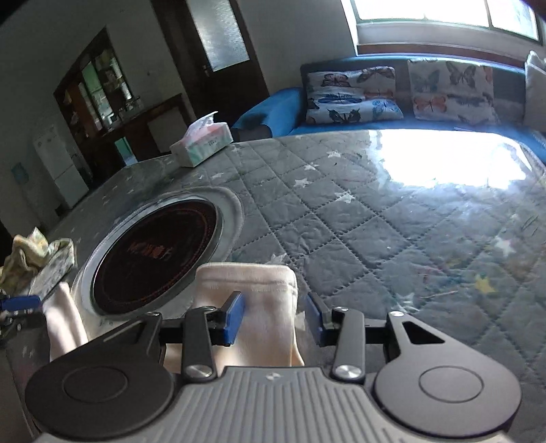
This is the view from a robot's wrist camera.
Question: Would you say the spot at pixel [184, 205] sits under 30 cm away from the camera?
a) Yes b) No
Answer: b

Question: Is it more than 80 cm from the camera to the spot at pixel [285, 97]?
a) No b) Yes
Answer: b

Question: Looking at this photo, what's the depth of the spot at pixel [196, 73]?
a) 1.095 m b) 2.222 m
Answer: b

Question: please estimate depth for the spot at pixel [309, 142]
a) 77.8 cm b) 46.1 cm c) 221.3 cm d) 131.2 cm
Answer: b

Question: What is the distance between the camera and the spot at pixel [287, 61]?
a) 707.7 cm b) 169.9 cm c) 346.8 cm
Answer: b

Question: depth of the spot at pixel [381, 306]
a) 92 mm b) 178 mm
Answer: b

